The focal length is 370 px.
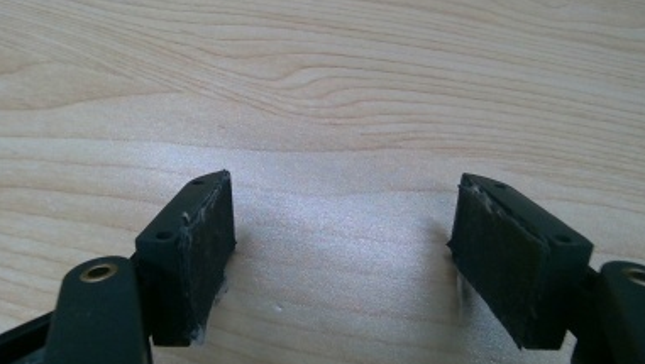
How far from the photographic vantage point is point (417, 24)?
153 mm

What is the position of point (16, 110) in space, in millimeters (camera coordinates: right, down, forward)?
(-108, -25, 127)

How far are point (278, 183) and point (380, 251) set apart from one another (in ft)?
0.122

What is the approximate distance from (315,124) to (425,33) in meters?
0.065

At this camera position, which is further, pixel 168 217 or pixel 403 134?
pixel 403 134

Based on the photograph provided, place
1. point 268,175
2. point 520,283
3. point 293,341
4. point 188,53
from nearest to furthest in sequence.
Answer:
point 520,283, point 293,341, point 268,175, point 188,53

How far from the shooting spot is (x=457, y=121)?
0.129m

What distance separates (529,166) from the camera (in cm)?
12.0

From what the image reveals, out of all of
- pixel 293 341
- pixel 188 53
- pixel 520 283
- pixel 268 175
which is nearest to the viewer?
pixel 520 283

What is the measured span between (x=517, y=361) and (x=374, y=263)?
0.042m

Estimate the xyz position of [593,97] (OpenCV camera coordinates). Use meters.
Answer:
(0.099, -0.031, 0.136)

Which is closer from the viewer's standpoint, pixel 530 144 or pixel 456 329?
pixel 456 329

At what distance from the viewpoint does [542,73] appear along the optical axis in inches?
5.54

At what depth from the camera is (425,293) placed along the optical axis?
0.328ft

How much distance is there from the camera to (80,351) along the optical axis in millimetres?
45

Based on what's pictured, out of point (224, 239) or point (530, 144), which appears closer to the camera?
point (224, 239)

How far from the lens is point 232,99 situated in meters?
0.132

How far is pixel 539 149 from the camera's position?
12.4cm

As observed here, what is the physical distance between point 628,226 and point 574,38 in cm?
8.2

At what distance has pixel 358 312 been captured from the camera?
0.319 feet

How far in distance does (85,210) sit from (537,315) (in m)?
0.119

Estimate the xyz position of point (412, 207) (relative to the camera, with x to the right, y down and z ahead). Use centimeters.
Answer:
(2.7, 0.8, 11.2)

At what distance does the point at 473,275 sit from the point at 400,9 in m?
0.118
